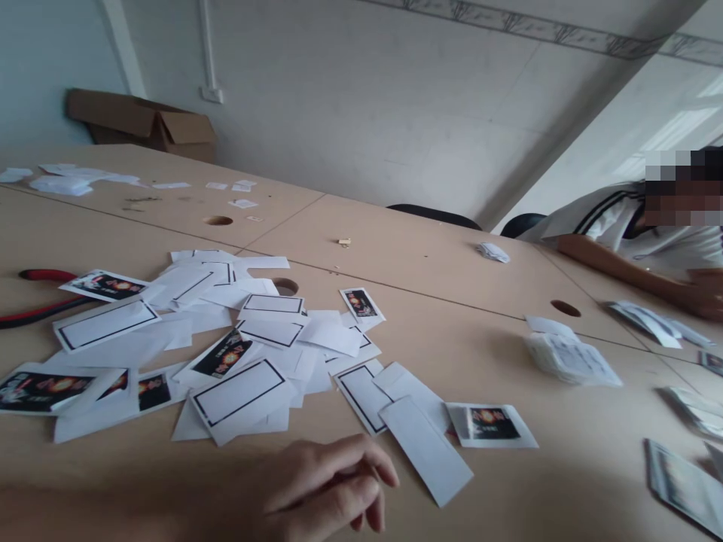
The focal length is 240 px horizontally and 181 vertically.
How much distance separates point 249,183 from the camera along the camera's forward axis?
681mm

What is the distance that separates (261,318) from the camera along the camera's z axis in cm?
26.1

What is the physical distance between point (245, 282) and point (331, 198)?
1.781 feet

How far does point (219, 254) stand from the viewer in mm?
354

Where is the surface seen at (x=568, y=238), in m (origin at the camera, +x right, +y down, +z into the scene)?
(0.654, -0.138, 0.801)

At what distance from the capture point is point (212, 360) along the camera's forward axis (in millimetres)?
216

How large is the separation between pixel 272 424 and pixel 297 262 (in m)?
0.281

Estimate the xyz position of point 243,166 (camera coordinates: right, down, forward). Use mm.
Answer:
(-781, -909, 1513)

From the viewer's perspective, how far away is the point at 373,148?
152.2cm

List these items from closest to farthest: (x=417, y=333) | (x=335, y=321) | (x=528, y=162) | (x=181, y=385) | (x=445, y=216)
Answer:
(x=181, y=385) < (x=335, y=321) < (x=417, y=333) < (x=445, y=216) < (x=528, y=162)

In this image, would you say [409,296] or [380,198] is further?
[380,198]

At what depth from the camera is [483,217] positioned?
1.768m

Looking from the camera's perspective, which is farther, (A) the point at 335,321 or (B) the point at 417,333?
(B) the point at 417,333

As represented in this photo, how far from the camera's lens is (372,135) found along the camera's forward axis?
1.463 m

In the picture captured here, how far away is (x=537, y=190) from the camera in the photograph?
8.704 ft

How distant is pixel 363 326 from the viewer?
30.3 centimetres

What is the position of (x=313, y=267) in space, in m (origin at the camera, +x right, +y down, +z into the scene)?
(-0.082, -0.008, 0.393)

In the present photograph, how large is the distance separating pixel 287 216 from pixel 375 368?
1.509ft

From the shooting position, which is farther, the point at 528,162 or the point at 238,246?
the point at 528,162

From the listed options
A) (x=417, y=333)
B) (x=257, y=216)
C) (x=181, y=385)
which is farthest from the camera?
(x=257, y=216)

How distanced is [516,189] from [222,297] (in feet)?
6.230

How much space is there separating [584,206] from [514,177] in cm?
85.9

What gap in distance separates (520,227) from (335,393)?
132.0 centimetres
